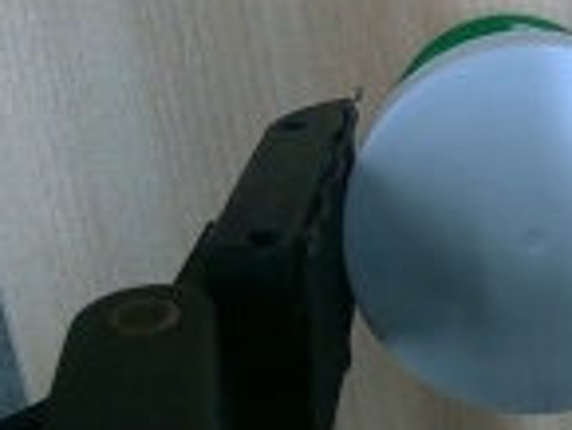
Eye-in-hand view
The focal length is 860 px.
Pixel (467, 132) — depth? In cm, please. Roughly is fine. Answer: About 8 cm
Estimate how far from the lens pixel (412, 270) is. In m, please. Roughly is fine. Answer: About 0.09 m
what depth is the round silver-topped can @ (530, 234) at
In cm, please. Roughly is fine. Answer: About 8 cm
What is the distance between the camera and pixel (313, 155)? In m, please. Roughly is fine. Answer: About 0.09 m
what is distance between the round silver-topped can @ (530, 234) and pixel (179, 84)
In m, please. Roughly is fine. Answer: About 0.08 m
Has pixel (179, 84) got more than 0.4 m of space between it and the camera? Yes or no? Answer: No
